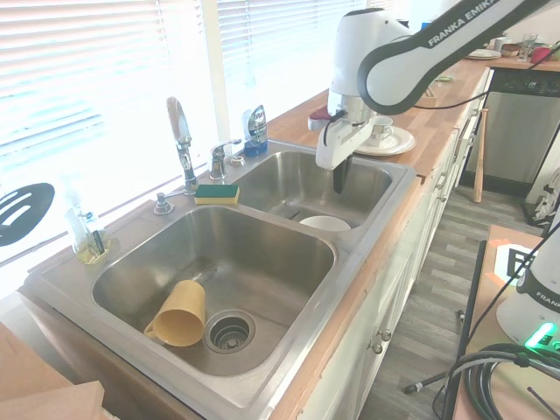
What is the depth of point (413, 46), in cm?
45.8
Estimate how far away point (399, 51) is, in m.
0.47
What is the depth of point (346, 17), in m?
0.56
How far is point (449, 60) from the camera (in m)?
0.45
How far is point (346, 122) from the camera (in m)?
0.63
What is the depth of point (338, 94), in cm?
62.1
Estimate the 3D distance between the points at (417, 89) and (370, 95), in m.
0.07
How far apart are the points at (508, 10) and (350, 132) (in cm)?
30.1
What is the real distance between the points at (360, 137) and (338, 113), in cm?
11.3
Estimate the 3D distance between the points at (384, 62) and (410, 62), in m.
0.04
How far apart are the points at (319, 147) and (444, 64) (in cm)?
23.8
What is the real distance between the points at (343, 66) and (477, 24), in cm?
21.2
